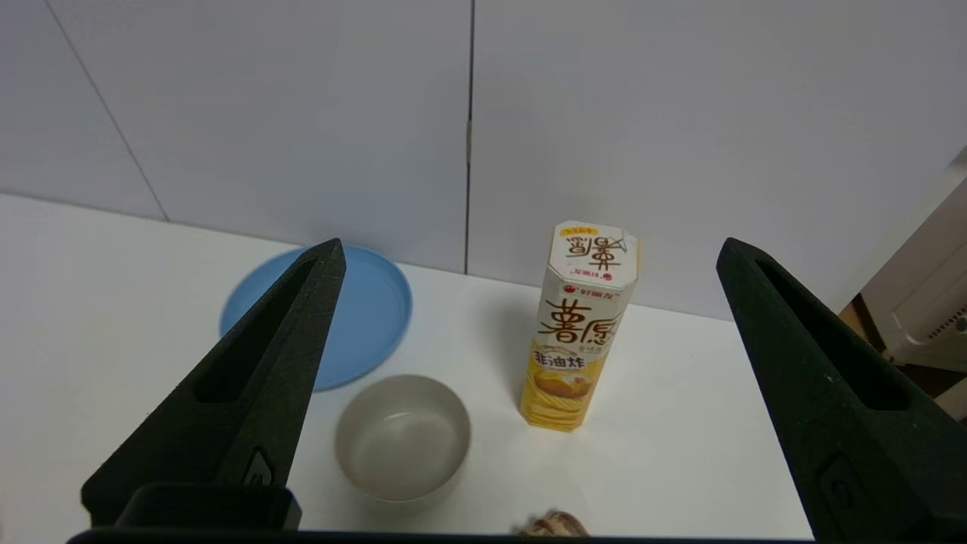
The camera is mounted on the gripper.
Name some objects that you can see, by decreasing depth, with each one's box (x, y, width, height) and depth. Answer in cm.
white appliance: [862, 182, 105, 190], 130.9 cm
blue plate: [220, 244, 192, 147], 56.5 cm
white bowl: [335, 375, 136, 130], 45.6 cm
yellow snack box: [521, 221, 117, 210], 31.9 cm

